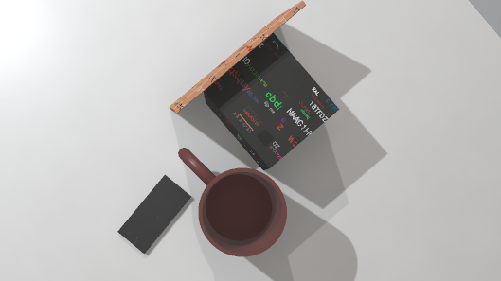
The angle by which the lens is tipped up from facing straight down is 6°.
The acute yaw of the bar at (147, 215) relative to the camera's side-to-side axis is 51°.
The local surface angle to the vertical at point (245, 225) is 90°.
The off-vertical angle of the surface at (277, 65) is 90°.
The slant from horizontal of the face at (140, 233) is 0°.
